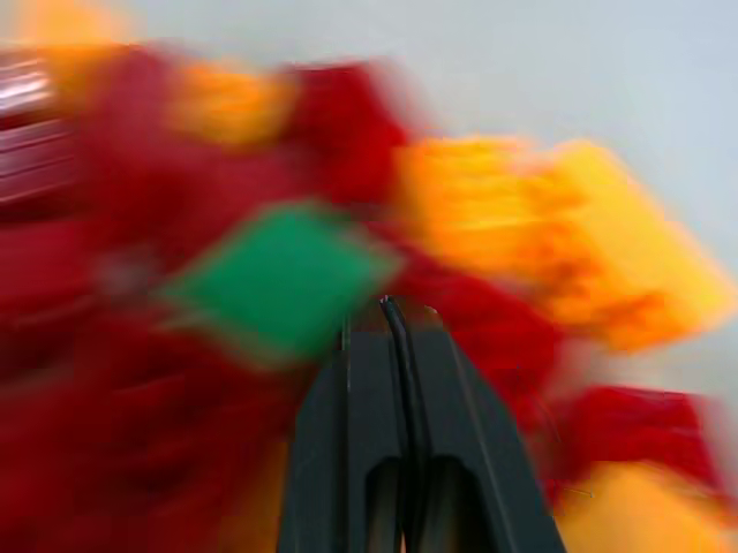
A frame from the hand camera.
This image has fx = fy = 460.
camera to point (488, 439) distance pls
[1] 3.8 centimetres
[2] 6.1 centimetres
2
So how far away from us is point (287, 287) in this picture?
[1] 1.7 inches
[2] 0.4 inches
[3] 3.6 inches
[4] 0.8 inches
3
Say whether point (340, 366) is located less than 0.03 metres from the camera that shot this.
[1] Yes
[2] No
2
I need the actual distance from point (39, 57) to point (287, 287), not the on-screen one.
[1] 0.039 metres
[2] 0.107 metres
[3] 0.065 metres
2
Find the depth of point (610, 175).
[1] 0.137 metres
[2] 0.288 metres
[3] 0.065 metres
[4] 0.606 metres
1
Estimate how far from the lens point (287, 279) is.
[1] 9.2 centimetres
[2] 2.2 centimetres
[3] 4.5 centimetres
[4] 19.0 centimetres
1
